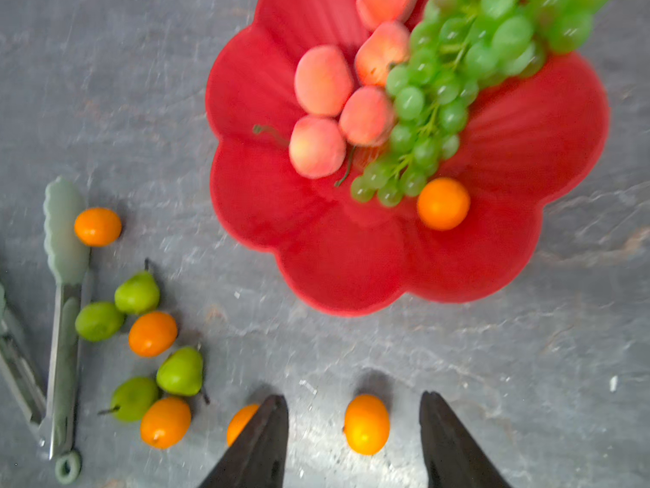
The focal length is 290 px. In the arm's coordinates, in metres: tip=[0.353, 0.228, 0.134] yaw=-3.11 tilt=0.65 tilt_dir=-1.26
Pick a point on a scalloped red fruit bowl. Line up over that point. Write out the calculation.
Scalloped red fruit bowl: at (351, 273)
Where the gripper would land: (390, 345)
Gap right in the image ≈ -0.022 m
Gap up in the image ≈ 0.048 m
Image right, in the arm's axes = (cos(yaw), sin(yaw)) = (cos(-3.11), sin(-3.11)) = (-1.000, -0.032)
Image up, in the arm's axes = (-sin(yaw), cos(yaw)) = (0.032, -1.000)
Move = gap right * image right + gap up * image up = -0.022 * (-1.000, -0.032) + 0.048 * (0.032, -1.000) = (0.024, -0.047) m
Goal = tip + move = (0.353, 0.228) + (0.024, -0.047) = (0.377, 0.181) m
Distance to move = sqrt(0.024^2 + (-0.047)^2) = 0.053 m
Lined up already (within 0.02 m)? 0.053 >= 0.02, so no
